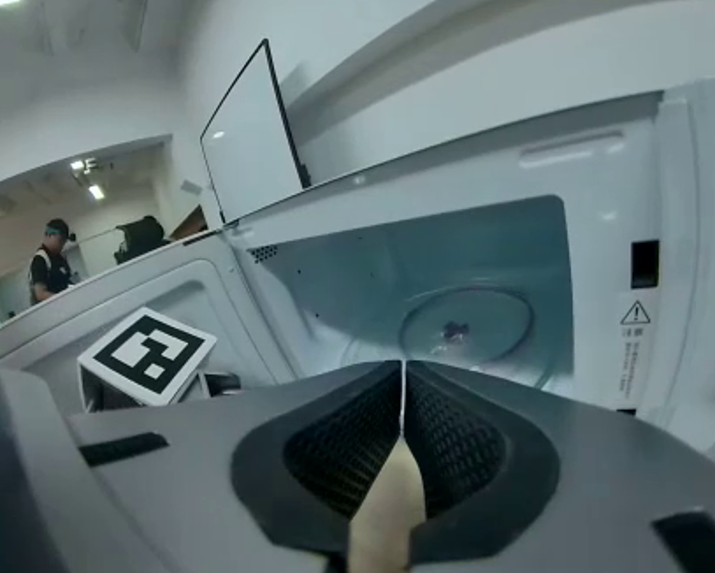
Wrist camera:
Point to the plate.
=> (464, 320)
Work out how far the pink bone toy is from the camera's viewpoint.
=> no pink bone toy in view
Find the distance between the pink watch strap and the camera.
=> not in frame
I'd like to know which is nearer the camera: the point at (181, 336) or the point at (422, 88).
=> the point at (181, 336)
